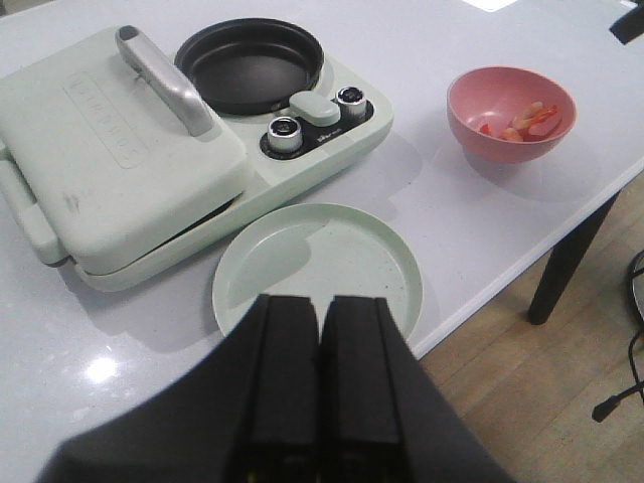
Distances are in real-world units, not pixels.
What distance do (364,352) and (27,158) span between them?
0.436m

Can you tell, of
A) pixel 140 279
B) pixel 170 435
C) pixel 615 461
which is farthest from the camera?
pixel 615 461

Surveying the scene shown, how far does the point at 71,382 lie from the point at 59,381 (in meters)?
0.010

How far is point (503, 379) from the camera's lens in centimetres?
120.1

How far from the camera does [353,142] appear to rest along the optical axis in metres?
0.499

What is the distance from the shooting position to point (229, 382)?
0.260 ft

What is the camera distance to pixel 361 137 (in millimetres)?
504

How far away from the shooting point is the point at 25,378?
411 mm

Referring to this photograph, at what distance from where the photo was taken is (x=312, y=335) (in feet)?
0.324

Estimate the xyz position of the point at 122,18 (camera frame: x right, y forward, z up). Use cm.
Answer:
(-30.9, 76.7, 30.9)

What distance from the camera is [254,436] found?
72mm

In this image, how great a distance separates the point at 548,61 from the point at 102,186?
59.2 centimetres

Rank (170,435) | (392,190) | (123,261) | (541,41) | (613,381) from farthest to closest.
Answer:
(613,381) > (541,41) > (392,190) > (123,261) > (170,435)

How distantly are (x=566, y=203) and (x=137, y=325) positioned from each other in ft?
1.447

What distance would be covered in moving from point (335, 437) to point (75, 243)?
36.6 cm

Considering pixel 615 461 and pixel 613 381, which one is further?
pixel 613 381

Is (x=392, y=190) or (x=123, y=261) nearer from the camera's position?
(x=123, y=261)

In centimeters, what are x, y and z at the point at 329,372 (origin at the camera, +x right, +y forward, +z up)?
(0.1, 9.1, -2.8)

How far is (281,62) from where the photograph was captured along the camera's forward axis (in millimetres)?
591

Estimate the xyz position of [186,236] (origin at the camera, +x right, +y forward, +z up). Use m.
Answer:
(-0.117, 0.426, -0.015)

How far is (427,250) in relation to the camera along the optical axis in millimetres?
487

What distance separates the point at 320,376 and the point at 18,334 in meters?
0.441
